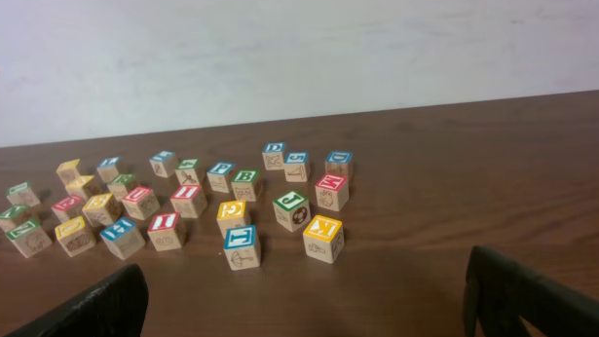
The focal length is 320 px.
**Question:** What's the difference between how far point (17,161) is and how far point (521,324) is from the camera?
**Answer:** Point (17,161) is farther by 56.3 centimetres.

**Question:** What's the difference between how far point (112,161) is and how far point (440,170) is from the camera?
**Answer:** Point (112,161) is farther by 9.2 centimetres.

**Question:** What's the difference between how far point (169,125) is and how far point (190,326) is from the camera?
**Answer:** Point (169,125) is farther by 38.6 centimetres.

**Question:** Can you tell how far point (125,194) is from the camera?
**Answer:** I'd estimate 44.3 centimetres.

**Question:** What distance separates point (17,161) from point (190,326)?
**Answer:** Approximately 63.5 centimetres.

